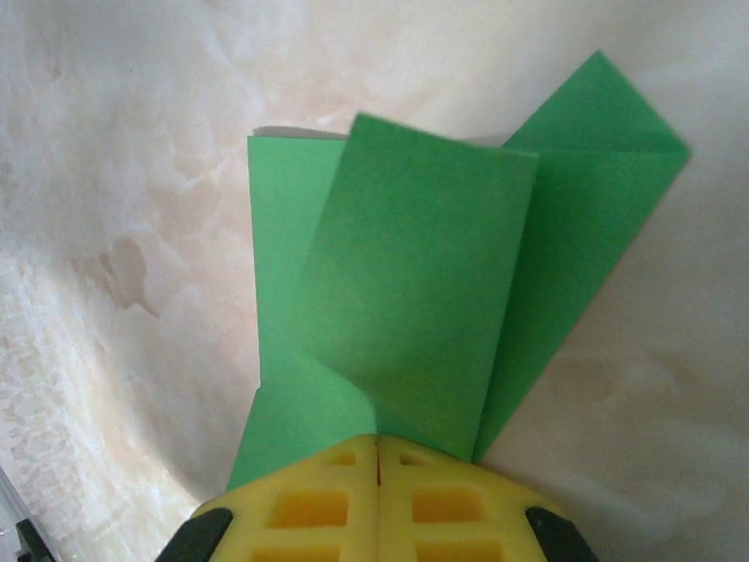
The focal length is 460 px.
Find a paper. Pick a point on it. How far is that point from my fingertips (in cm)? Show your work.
Where the fingertips would meet: pixel (377, 460), depth ≈ 9.3 cm
Paper: pixel (386, 324), depth ≈ 7.9 cm
Forward = object depth − fingertip depth = 7.9 − 9.3 = -1.4 cm
Right of the fingertips ≈ 0.1 cm
Down from the fingertips ≈ -2.9 cm
Total distance = √(forward² + right² + down²) = √((-1.4)² + 0.1² + (-2.9)²) = 3.2 cm
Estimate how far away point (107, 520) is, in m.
0.256
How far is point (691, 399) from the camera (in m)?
0.056
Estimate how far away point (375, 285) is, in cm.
7.8
